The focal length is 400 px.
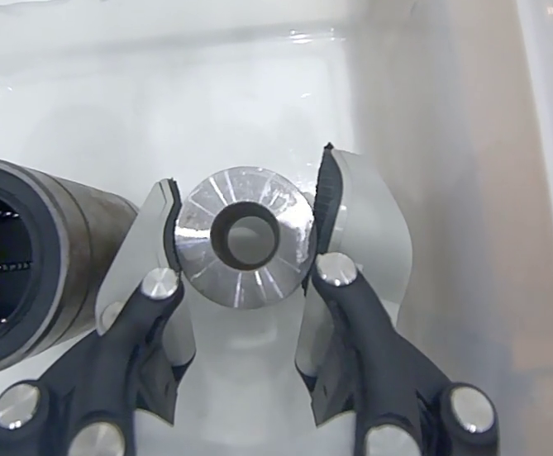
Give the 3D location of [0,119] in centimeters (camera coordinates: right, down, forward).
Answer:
(-12.2, -4.7, 16.2)

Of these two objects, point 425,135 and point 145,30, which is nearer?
point 425,135

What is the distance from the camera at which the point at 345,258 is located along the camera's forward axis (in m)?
0.094

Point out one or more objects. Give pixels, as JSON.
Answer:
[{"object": "clear plastic bin", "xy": [541, 8]}]

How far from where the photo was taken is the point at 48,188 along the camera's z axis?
91mm

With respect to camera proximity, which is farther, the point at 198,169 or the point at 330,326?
the point at 198,169

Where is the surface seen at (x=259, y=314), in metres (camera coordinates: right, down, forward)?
(-0.008, 0.033, 0.160)

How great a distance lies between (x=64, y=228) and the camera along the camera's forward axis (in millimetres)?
88

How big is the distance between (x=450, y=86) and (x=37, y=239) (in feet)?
0.337

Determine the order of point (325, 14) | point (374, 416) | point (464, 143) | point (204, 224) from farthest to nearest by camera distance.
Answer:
point (325, 14) → point (204, 224) → point (464, 143) → point (374, 416)

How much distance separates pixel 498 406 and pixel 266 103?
127 mm

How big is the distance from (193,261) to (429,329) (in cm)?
7.2

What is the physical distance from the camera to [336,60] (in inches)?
6.30

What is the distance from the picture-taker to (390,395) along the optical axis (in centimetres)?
7.0

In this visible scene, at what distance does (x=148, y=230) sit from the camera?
105mm

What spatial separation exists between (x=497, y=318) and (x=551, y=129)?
0.040 metres

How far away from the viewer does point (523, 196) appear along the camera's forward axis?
7.0 cm

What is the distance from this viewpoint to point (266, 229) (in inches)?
4.50
